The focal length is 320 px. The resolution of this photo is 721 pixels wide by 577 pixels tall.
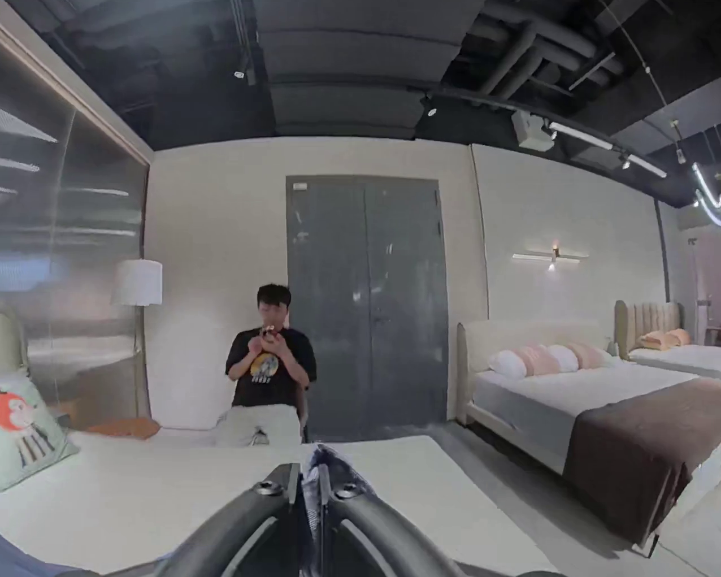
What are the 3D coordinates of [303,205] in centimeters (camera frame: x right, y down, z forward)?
(-50.7, -76.6, 285.8)

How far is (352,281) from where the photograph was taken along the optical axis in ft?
9.38

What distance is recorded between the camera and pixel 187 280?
260.5 cm

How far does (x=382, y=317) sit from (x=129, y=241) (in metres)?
2.38

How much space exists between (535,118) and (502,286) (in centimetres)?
210.5

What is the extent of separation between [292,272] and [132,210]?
162.0 cm

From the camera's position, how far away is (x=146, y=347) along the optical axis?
96.50 inches

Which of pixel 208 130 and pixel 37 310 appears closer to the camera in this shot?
pixel 37 310

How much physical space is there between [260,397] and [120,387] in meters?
1.43

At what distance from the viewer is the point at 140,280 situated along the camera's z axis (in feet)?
5.98

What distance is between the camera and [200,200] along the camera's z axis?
2712 mm

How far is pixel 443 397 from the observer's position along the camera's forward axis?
289.5cm

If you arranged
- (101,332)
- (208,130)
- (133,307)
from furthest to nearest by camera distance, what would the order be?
(208,130) → (133,307) → (101,332)

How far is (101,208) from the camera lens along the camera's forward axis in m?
1.90

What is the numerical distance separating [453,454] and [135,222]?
3.35 metres

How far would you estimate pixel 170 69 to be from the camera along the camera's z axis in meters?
2.59

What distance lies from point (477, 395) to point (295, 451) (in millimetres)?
1963

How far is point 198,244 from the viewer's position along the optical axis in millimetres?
2662

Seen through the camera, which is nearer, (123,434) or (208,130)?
(123,434)

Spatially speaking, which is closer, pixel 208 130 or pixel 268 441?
pixel 268 441

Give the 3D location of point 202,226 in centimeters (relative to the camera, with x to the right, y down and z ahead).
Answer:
(-142.3, -60.0, 268.7)

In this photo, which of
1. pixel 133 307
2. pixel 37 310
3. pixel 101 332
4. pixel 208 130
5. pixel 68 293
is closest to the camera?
pixel 37 310

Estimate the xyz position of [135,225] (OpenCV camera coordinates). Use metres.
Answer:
(-2.017, -0.642, 2.437)
